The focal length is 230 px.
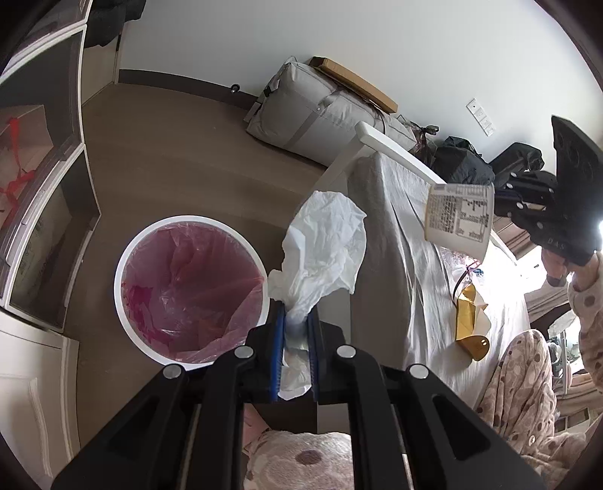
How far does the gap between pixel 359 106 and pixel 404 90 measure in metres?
0.436

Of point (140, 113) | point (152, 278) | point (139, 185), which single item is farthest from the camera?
point (140, 113)

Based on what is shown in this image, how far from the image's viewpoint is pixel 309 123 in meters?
0.820

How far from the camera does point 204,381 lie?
0.227ft

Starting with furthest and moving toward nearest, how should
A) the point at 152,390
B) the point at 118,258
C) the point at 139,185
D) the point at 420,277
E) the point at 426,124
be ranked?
the point at 426,124, the point at 139,185, the point at 118,258, the point at 420,277, the point at 152,390

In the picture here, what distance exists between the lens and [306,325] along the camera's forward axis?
0.107m

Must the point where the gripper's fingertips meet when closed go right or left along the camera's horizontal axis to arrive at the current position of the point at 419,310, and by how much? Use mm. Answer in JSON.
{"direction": "right", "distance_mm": 181}

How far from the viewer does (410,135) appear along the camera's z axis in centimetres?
92.1

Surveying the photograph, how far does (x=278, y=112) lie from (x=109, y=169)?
2.291 feet

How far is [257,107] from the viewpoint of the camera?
0.923 m

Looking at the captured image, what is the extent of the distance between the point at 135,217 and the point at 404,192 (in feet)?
2.437

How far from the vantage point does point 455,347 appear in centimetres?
31.6

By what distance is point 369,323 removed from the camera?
0.329 m

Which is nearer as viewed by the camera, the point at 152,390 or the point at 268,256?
the point at 152,390

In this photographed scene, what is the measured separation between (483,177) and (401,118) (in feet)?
2.262

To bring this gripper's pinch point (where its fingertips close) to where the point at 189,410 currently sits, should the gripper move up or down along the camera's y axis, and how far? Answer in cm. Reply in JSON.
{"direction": "down", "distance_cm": 1.9}

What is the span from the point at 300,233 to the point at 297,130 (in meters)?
0.904

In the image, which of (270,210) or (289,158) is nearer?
(270,210)

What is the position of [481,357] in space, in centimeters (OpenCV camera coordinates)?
(36.1, 20.7, 31.4)

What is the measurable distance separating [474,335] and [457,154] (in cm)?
118.8

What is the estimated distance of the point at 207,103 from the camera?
964mm

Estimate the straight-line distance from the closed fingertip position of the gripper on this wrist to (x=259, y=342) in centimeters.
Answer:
4.4

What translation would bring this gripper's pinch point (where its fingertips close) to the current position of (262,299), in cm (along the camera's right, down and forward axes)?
(-5.9, 4.3, 24.9)

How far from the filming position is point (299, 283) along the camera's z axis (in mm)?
111

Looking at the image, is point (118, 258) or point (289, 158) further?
point (289, 158)

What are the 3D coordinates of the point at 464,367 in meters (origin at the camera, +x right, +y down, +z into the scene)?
(0.309, 0.214, 0.308)

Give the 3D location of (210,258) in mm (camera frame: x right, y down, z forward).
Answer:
(-178, 11, 452)
